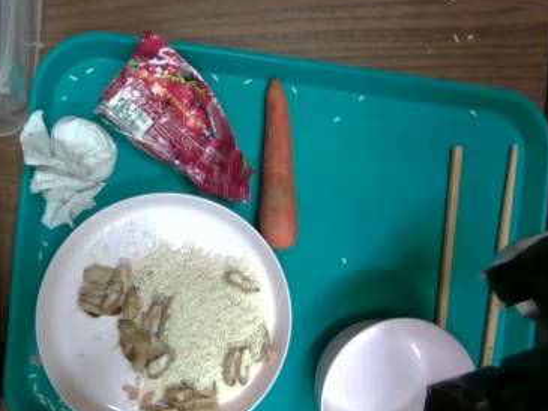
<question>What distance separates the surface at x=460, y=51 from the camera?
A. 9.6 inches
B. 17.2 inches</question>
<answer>B.</answer>
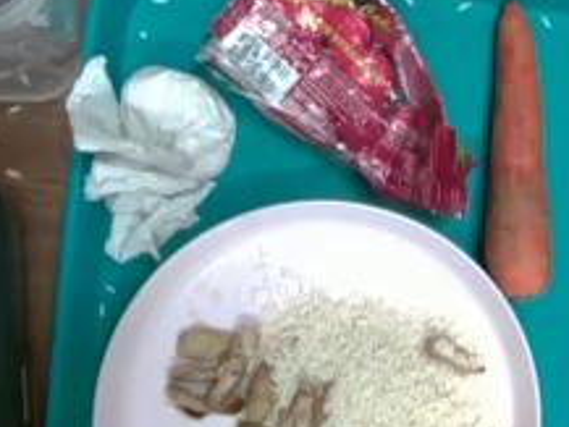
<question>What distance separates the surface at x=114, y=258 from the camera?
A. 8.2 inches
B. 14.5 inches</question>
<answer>B.</answer>
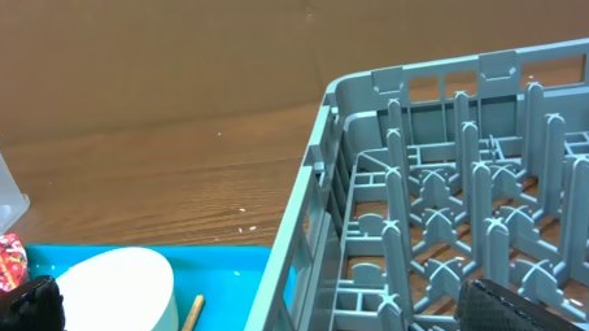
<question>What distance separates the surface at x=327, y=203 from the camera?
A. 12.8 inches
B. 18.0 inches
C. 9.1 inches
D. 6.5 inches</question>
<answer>A.</answer>
